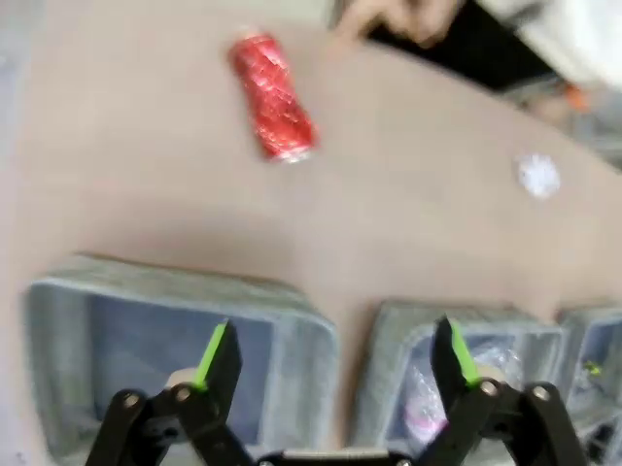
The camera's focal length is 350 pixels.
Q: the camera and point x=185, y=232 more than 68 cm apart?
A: no
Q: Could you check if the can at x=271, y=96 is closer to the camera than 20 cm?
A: no
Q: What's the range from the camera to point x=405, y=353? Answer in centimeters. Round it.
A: Roughly 32 cm.
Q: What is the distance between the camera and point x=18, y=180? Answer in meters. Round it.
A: Estimated at 0.28 m.
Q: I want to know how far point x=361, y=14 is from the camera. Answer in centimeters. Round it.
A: The depth is 32 cm.
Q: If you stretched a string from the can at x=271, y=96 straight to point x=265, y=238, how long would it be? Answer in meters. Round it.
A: It's about 0.14 m.
